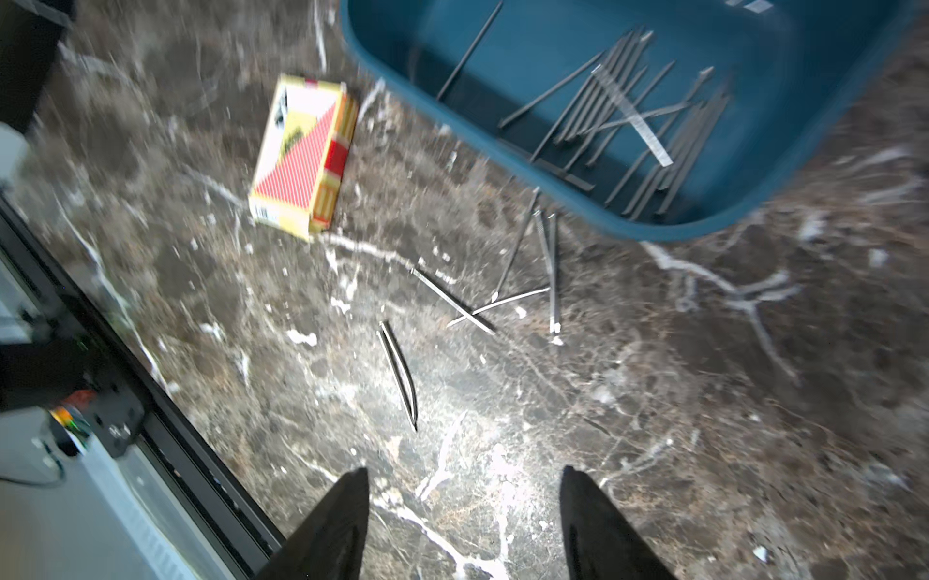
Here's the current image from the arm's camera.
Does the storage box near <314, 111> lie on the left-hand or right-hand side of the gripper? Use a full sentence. With the gripper as reference, the storage box near <314, 111> sits to the left.
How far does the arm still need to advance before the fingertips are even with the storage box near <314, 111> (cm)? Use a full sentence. In the gripper's forward direction, the gap from the tips to the storage box near <314, 111> measures 21.9cm.
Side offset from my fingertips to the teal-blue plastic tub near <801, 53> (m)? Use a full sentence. The side offset from the fingertips to the teal-blue plastic tub near <801, 53> works out to 0.179m to the right.
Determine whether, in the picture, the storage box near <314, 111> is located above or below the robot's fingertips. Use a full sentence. The storage box near <314, 111> appears above the robot's fingertips in the picture.
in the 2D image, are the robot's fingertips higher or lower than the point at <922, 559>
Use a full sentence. In the 2D image, the robot's fingertips appear higher than the point at <922, 559>.
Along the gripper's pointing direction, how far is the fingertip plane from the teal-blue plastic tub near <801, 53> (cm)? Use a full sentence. Along the gripper's pointing direction, the teal-blue plastic tub near <801, 53> lies ahead of the fingertips by 14.7cm.
